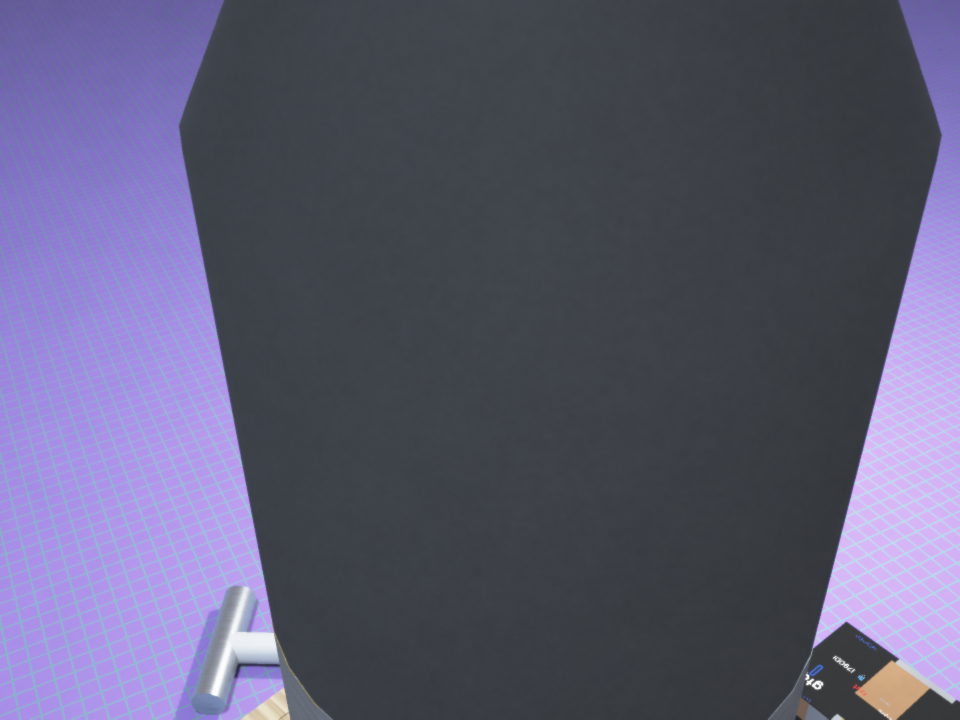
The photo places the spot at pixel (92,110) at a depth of 1858 mm.
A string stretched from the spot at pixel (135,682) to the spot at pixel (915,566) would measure 677 mm.
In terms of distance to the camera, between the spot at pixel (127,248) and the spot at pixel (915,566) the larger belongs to the spot at pixel (127,248).
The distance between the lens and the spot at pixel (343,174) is 93 mm.
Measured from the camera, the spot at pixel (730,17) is 89 mm away.
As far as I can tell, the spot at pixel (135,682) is 837 mm from the camera.
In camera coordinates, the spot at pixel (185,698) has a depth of 823 mm.
